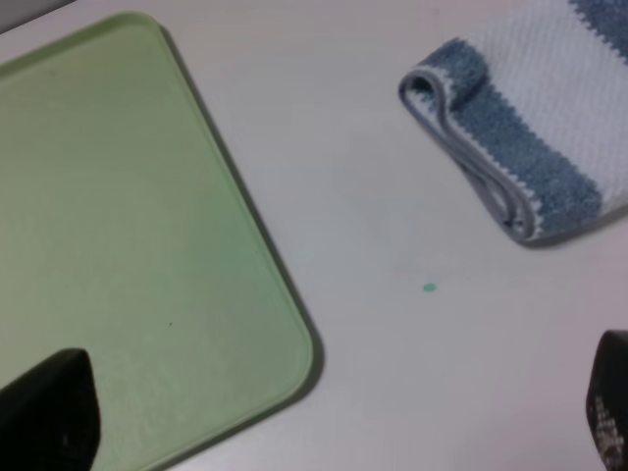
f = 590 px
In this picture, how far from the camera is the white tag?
no white tag in view
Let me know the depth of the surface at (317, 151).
0.472 metres
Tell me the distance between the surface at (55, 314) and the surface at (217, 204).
0.143 metres
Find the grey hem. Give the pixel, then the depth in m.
(465, 166), 0.428 metres
